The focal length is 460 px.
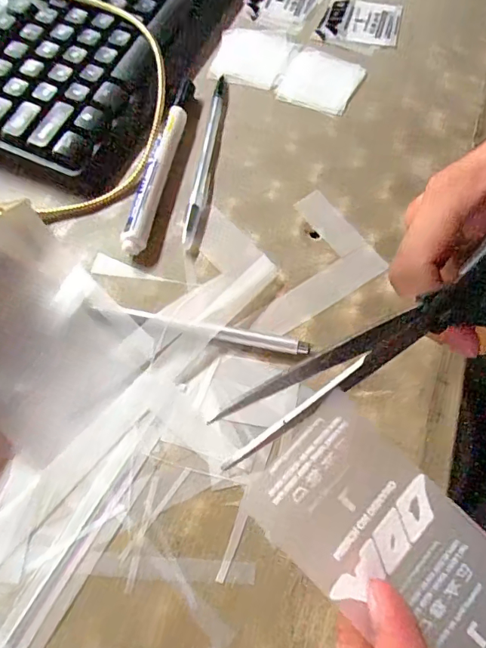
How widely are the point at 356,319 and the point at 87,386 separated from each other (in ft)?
0.498

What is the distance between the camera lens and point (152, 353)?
0.815 ft

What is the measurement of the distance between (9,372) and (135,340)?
0.212 ft

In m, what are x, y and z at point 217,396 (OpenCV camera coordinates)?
(-0.013, 0.038, 0.242)

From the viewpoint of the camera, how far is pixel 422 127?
320mm

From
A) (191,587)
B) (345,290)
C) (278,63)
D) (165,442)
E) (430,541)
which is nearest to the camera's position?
(430,541)

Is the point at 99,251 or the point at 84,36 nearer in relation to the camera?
the point at 99,251

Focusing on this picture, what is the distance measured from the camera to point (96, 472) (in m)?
0.225

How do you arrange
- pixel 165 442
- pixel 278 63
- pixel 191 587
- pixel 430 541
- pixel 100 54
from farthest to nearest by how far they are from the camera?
pixel 278 63, pixel 100 54, pixel 165 442, pixel 191 587, pixel 430 541

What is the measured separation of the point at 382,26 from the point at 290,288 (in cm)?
25.0

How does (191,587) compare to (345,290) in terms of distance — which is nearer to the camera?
(191,587)

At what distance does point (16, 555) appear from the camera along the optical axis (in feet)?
0.684

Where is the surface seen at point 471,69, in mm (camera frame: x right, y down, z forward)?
(172, -191, 342)

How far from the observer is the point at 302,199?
294mm

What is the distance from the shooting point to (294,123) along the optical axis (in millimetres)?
322

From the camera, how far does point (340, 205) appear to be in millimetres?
294

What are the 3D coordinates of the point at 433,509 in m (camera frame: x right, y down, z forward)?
(0.062, 0.060, 0.148)

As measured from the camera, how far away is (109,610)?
0.200 m

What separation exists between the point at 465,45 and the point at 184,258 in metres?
0.286

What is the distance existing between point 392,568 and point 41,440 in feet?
0.574

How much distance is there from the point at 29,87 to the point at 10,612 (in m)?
0.307

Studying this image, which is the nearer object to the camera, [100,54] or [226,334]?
[226,334]

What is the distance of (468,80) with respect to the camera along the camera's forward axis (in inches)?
13.29
